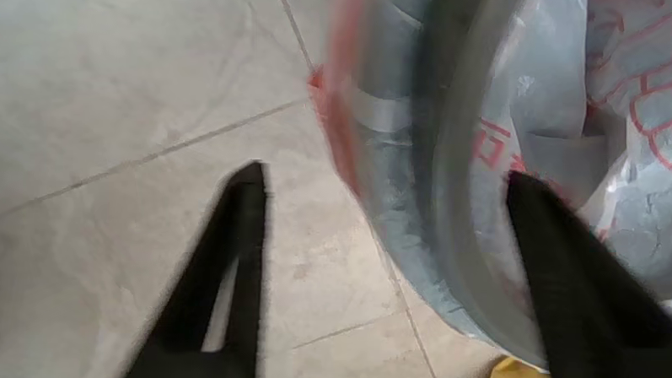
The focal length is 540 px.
Pixel (67, 265) is at a depth of 0.514 m.
Between pixel (236, 71) and pixel (319, 353), the nearer to the camera turns out to be pixel (236, 71).
Along the camera's viewing axis, pixel (442, 362) is 0.697 m out.
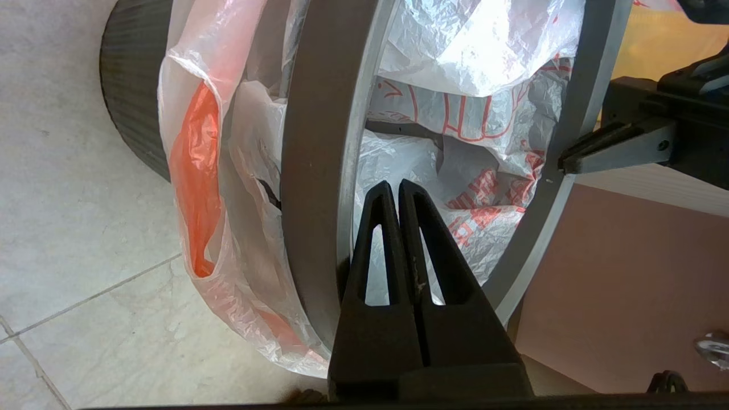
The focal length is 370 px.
Pixel (554, 349) is at a depth of 1.299 m.
Between pixel (31, 199) and pixel (683, 339), the nearer to the camera turns out to be pixel (31, 199).
Along the camera's viewing axis, pixel (82, 173) is 0.282 m out.
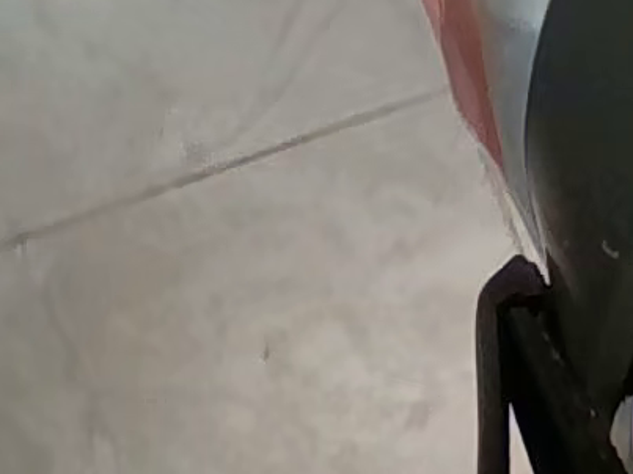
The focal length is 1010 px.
Pixel (528, 375) is at a depth of 0.106 m.
Between pixel (374, 422) and pixel (292, 98), the nearer to the camera turns out to be pixel (292, 98).
Along the camera's viewing axis, pixel (85, 107) is 0.478 m out.
